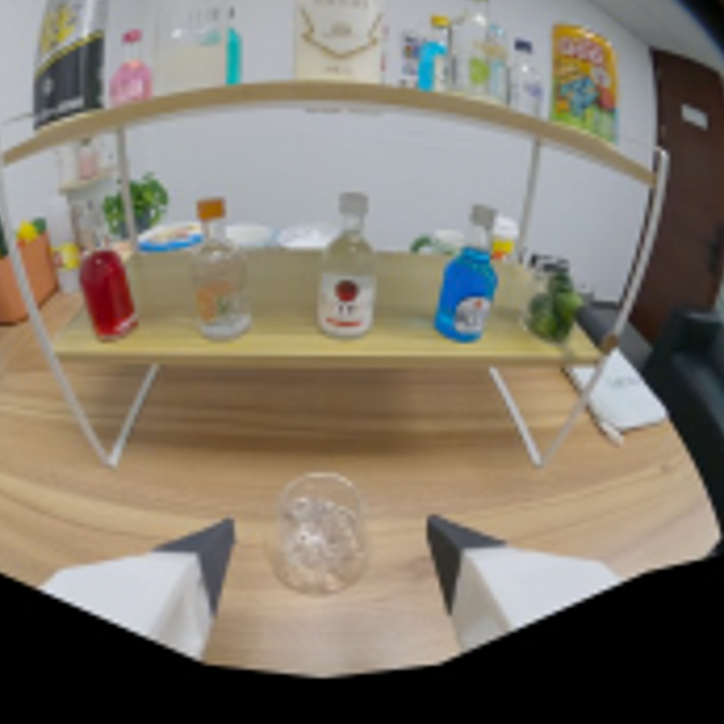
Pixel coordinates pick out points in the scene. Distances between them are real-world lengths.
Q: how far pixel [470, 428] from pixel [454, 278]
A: 23.0 cm
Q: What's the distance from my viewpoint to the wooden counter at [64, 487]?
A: 27.8 cm
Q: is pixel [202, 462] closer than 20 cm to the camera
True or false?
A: false
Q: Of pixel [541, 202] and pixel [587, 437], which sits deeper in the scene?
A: pixel [541, 202]
